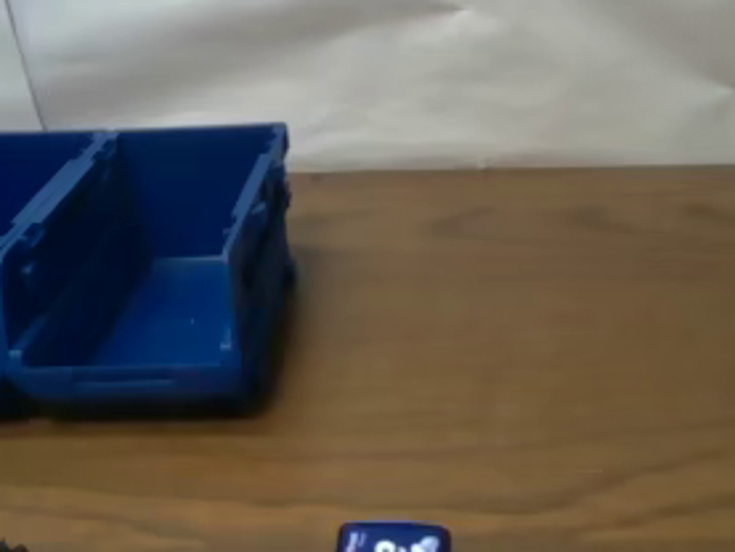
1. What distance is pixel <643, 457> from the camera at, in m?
I'd say 0.351 m.
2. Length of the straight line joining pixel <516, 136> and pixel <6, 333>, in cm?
About 35.5 cm apart.
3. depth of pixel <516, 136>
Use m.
Roughly 0.591 m.
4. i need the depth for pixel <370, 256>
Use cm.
That's 51.6 cm.
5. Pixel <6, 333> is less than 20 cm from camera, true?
nope
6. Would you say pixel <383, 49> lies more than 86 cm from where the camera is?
nope
